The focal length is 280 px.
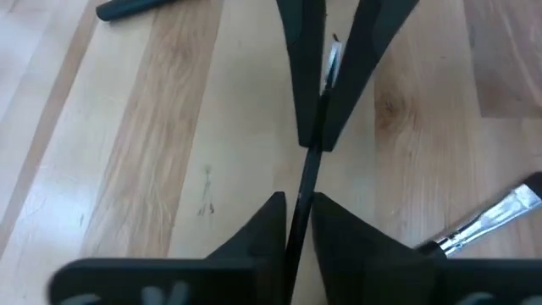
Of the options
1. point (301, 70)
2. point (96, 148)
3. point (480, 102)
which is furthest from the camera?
point (96, 148)

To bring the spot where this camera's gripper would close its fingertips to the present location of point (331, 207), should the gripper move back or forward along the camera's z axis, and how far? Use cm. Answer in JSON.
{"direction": "back", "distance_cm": 2.1}

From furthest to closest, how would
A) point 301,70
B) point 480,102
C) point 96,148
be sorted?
point 96,148
point 480,102
point 301,70

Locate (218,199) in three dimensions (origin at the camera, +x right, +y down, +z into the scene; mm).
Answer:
(-24, 21, 122)

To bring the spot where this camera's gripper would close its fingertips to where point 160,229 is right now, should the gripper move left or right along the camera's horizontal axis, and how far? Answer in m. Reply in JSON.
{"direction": "left", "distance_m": 0.060}

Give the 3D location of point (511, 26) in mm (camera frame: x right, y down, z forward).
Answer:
(111, -58, 126)

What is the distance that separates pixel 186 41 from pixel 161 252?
11.5 centimetres

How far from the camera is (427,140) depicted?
0.377 feet

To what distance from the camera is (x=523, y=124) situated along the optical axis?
0.361 ft

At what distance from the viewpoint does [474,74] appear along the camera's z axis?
0.121 meters

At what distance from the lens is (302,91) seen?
0.306ft

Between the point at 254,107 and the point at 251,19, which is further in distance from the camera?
the point at 251,19

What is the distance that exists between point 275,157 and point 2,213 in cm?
14.5

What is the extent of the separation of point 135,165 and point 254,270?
121 millimetres

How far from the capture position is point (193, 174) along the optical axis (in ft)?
0.422

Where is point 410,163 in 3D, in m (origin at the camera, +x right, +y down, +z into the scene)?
(0.057, 0.004, 0.113)

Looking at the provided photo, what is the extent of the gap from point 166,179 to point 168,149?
1.5cm

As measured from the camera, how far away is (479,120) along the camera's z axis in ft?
0.373

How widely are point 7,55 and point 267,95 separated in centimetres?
18.7

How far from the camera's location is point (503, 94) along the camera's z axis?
0.116 m

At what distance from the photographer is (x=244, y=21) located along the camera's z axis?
156 millimetres

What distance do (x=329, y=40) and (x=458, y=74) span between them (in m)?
0.062

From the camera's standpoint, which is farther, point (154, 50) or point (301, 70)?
point (154, 50)

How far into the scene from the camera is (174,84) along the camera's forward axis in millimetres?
149

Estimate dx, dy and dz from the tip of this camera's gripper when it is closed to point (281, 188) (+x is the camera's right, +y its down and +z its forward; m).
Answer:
(-0.006, -0.003, 0.010)

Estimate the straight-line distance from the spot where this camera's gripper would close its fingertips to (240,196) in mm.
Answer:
27

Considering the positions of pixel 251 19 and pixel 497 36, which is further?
pixel 251 19
